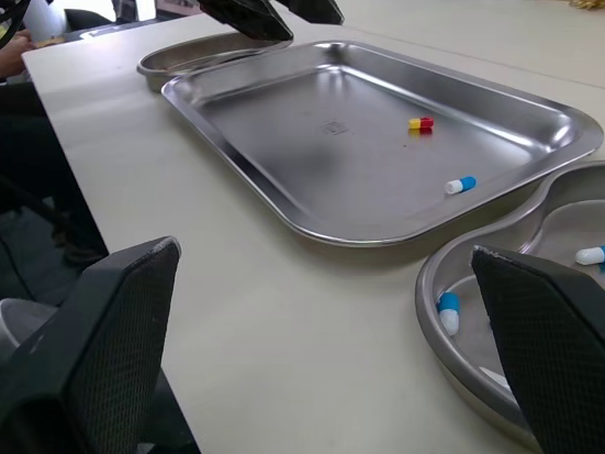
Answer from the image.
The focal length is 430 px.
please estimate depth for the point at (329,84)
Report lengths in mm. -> 423 mm
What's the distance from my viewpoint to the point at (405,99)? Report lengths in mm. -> 378 mm
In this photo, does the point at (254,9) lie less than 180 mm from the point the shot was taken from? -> no
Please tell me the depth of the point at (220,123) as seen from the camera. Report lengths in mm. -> 364 mm
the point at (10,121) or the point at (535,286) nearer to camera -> the point at (535,286)
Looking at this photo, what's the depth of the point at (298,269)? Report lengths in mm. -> 217 mm
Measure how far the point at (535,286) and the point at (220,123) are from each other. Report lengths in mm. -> 323 mm
